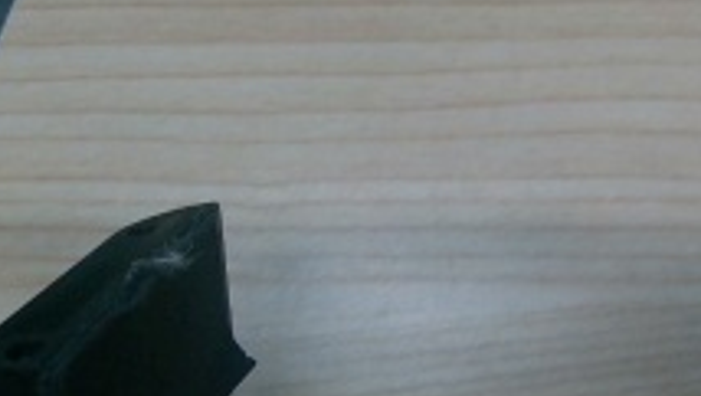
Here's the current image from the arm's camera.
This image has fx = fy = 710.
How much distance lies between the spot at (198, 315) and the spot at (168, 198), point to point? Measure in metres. Approx. 0.058 metres
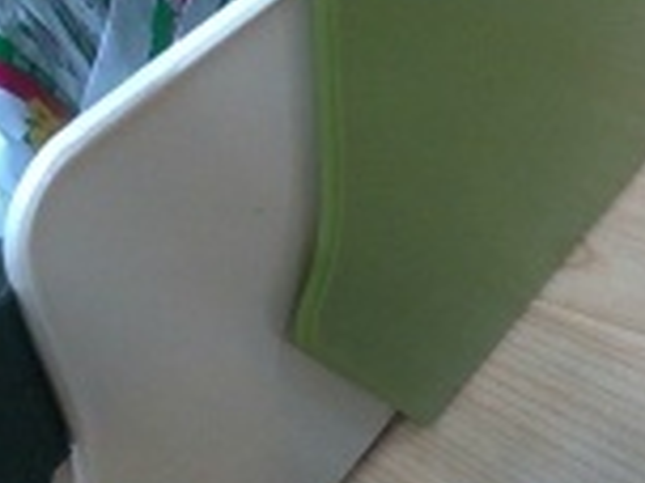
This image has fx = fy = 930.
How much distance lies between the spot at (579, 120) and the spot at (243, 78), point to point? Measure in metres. Approx. 0.109 metres
